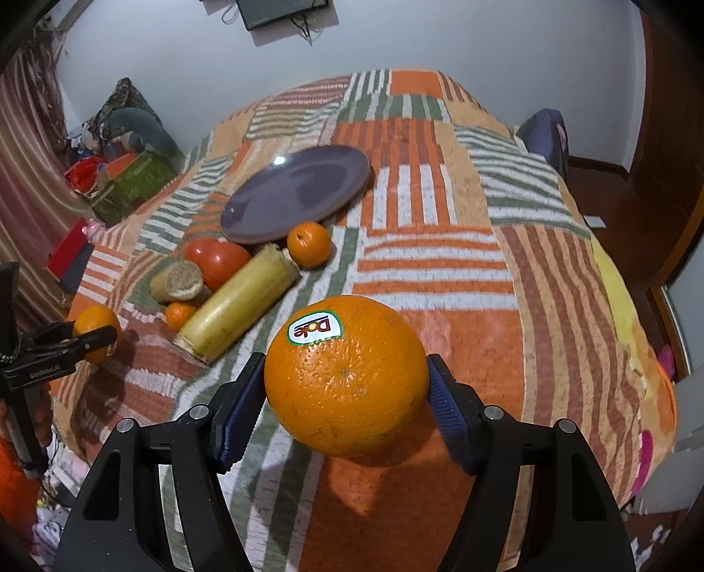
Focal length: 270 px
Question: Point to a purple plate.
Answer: (299, 194)

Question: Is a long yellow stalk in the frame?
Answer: yes

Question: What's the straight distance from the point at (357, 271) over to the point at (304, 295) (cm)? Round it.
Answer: 4

